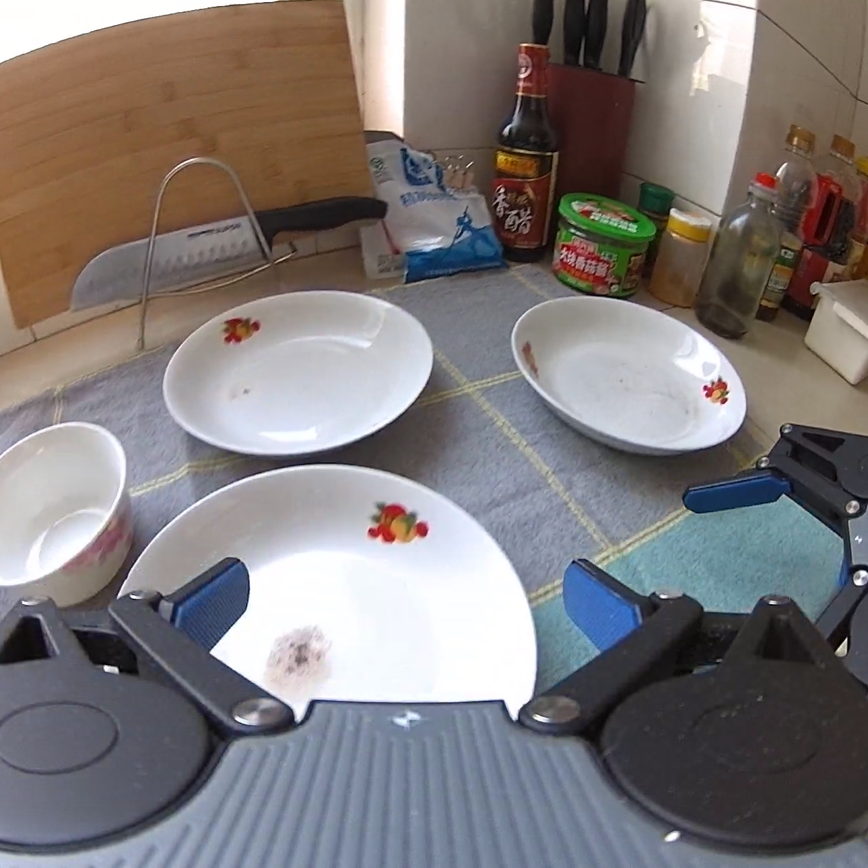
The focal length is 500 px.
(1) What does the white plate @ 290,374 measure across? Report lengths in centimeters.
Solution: approximately 17.8 cm
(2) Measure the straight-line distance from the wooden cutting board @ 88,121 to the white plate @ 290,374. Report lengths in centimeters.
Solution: approximately 29.2 cm
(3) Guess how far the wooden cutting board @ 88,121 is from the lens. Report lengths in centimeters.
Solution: approximately 29.1 cm
